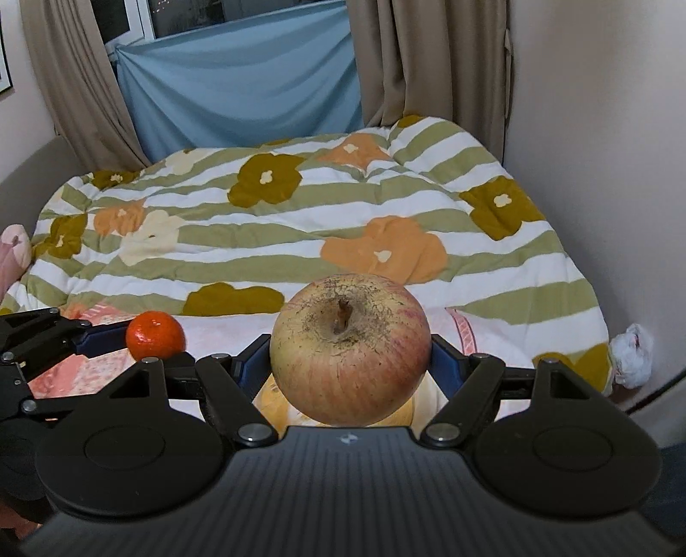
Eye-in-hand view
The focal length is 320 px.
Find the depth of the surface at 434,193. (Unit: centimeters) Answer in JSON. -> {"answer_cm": 79.0}
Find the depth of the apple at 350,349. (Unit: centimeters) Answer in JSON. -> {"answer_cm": 10.4}
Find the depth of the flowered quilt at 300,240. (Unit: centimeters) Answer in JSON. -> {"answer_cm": 76.8}
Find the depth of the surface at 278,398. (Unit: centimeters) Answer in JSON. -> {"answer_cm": 31.4}
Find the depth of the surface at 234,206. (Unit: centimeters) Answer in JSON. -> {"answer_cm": 89.9}
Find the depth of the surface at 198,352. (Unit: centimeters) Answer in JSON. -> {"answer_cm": 36.6}
